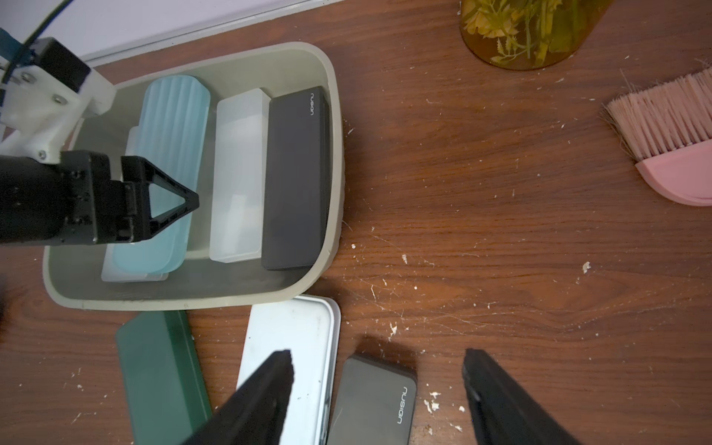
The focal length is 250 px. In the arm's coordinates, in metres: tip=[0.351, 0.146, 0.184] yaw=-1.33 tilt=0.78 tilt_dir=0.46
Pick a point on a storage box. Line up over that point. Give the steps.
Storage box: at (336, 115)
Where the gripper would land: (400, 328)
Offset right in the picture ≈ -0.051 m
Offset up in the picture ≈ 0.188 m
Picture right, in the arm's axes = (cos(yaw), sin(yaw)) = (cos(-1.33), sin(-1.33)) = (0.238, -0.971)
Picture up, in the arm's axes = (-sin(yaw), cos(yaw)) = (0.971, 0.238)
Move = offset right * picture right + offset up * picture up = -0.051 * (0.238, -0.971) + 0.188 * (0.971, 0.238) = (0.170, 0.094) m
New position = tip + move = (0.351, 0.146) + (0.170, 0.094) = (0.521, 0.240) m
Distance to move = sqrt(0.170^2 + 0.094^2) = 0.194 m
Lined up before moving (within 0.02 m)? 0.194 >= 0.02, so no
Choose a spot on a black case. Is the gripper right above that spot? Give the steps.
Black case: at (296, 176)
Where the gripper would land: (400, 328)
Offset right in the picture ≈ -0.107 m
Offset up in the picture ≈ 0.148 m
Picture right, in the arm's axes = (cos(yaw), sin(yaw)) = (cos(-1.33), sin(-1.33)) = (0.238, -0.971)
Picture up, in the arm's axes = (-sin(yaw), cos(yaw)) = (0.971, 0.238)
Move = offset right * picture right + offset up * picture up = -0.107 * (0.238, -0.971) + 0.148 * (0.971, 0.238) = (0.118, 0.139) m
New position = tip + move = (0.351, 0.146) + (0.118, 0.139) = (0.469, 0.285) m
Distance to move = sqrt(0.118^2 + 0.139^2) = 0.182 m
Lined up (within 0.02 m)? 0.182 >= 0.02, so no
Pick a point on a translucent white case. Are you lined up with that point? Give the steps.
Translucent white case: at (237, 176)
Where the gripper would land: (400, 328)
Offset right in the picture ≈ -0.186 m
Offset up in the picture ≈ 0.157 m
Picture right, in the arm's axes = (cos(yaw), sin(yaw)) = (cos(-1.33), sin(-1.33)) = (0.238, -0.971)
Picture up, in the arm's axes = (-sin(yaw), cos(yaw)) = (0.971, 0.238)
Move = offset right * picture right + offset up * picture up = -0.186 * (0.238, -0.971) + 0.157 * (0.971, 0.238) = (0.108, 0.218) m
New position = tip + move = (0.351, 0.146) + (0.108, 0.218) = (0.459, 0.364) m
Distance to move = sqrt(0.108^2 + 0.218^2) = 0.243 m
Lined up (within 0.02 m)? 0.243 >= 0.02, so no
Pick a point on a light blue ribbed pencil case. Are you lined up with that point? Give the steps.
Light blue ribbed pencil case: at (169, 126)
Where the gripper would land: (400, 328)
Offset right in the picture ≈ -0.257 m
Offset up in the picture ≈ 0.206 m
Picture right, in the arm's axes = (cos(yaw), sin(yaw)) = (cos(-1.33), sin(-1.33)) = (0.238, -0.971)
Picture up, in the arm's axes = (-sin(yaw), cos(yaw)) = (0.971, 0.238)
Move = offset right * picture right + offset up * picture up = -0.257 * (0.238, -0.971) + 0.206 * (0.971, 0.238) = (0.139, 0.299) m
New position = tip + move = (0.351, 0.146) + (0.139, 0.299) = (0.490, 0.445) m
Distance to move = sqrt(0.139^2 + 0.299^2) = 0.330 m
Lined up (within 0.02 m)? 0.330 >= 0.02, so no
